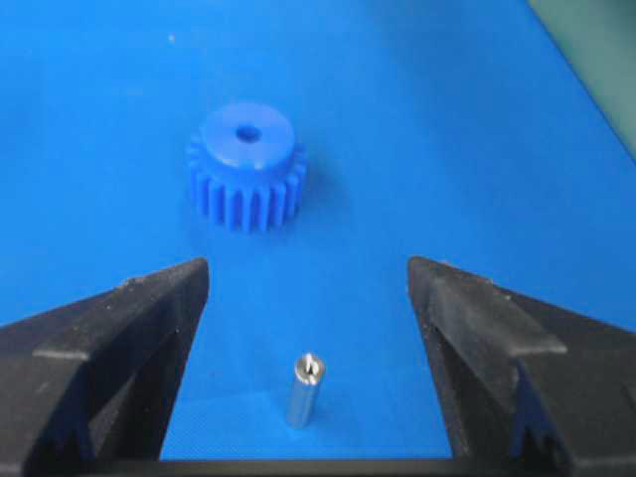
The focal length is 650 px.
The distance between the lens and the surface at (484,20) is 0.51m.
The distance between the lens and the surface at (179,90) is 0.41m.
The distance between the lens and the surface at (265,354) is 0.30m.
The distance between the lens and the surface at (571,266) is 0.36m.
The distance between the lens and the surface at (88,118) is 0.39m.
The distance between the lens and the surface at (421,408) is 0.29m.
